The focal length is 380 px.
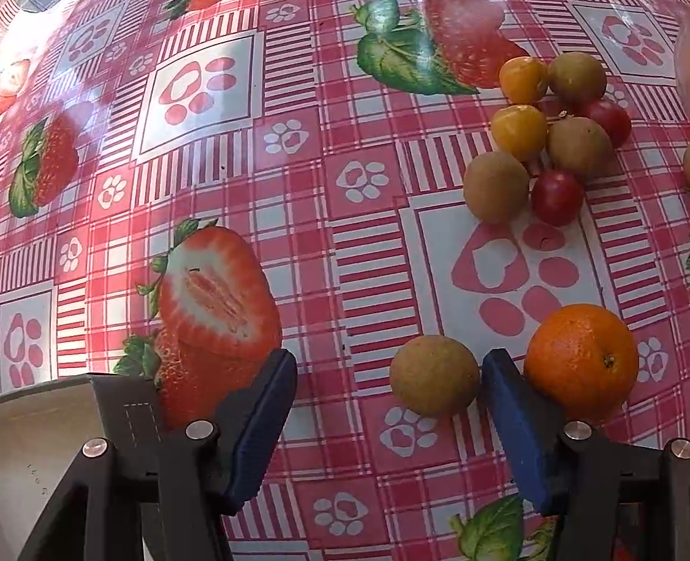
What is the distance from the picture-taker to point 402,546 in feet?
0.36

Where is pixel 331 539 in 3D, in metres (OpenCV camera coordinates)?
(-0.008, 0.095, 0.116)

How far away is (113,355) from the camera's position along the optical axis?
0.14 meters

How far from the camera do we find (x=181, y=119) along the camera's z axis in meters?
0.17

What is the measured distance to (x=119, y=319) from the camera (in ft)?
0.49

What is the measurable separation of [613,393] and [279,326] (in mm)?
114

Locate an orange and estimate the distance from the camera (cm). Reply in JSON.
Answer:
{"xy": [583, 360], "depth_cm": 8.9}

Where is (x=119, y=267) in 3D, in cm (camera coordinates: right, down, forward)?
(-10.6, -0.4, 15.4)

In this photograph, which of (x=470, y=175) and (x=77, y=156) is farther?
(x=77, y=156)

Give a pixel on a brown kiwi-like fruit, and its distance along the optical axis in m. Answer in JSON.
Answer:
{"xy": [434, 374], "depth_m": 0.104}

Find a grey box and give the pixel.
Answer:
(18,476)

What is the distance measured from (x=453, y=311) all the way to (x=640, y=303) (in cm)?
7.8

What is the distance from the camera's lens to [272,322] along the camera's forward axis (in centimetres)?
13.7

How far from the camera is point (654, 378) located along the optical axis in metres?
0.11

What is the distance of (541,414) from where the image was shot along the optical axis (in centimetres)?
8.0

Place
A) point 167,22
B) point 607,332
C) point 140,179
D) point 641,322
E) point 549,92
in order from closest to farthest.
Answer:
point 607,332
point 641,322
point 549,92
point 140,179
point 167,22

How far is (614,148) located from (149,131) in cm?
22.4

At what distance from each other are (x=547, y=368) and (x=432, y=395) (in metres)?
0.04

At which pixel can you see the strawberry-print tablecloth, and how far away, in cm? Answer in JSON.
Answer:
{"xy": [261, 183], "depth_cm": 15.1}

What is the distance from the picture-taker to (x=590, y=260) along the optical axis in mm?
123

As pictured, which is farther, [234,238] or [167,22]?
[167,22]
